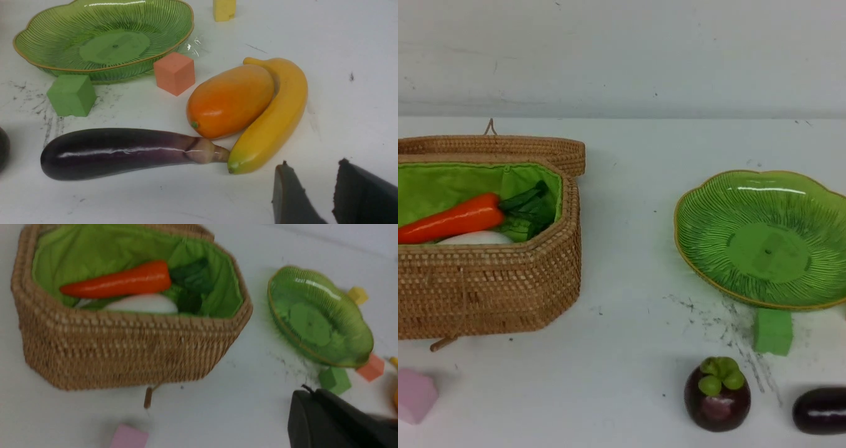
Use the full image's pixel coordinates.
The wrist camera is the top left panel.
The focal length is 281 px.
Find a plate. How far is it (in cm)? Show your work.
Position in the image: (124, 69)
Endpoints: (13, 41), (184, 41)
Size in pixels = 184 − 13 = 171 px
True size ≈ 22.6 cm
Depth = focal length × true size / size in pixels = 281 × 22.6 / 171 = 37.1 cm
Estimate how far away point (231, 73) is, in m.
0.30
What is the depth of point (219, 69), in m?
0.39
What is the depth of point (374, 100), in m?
0.33
